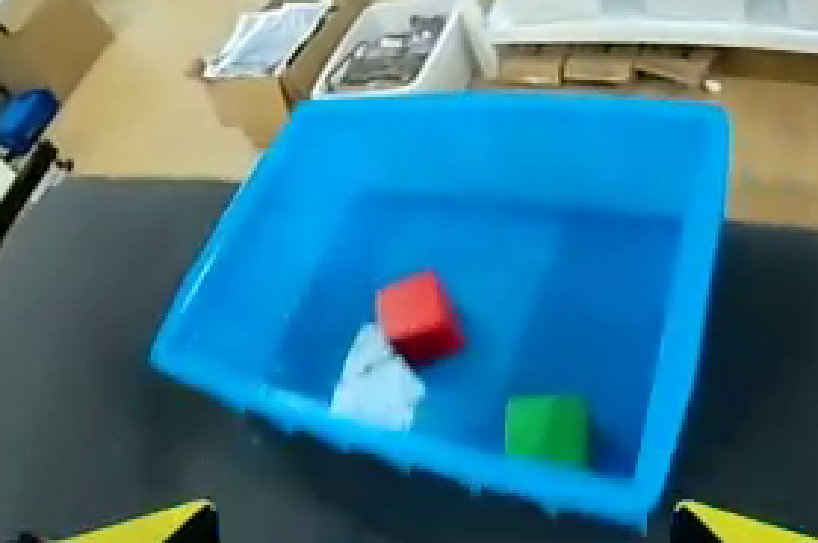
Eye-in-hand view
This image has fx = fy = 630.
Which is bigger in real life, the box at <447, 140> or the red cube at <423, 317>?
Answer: box
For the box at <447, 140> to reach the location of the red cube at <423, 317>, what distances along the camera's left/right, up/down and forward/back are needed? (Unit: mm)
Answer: left 8 / down 88 / back 40
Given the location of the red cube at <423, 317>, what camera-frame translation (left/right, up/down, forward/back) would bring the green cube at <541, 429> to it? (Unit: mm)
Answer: left 49 / up 44 / forward 27
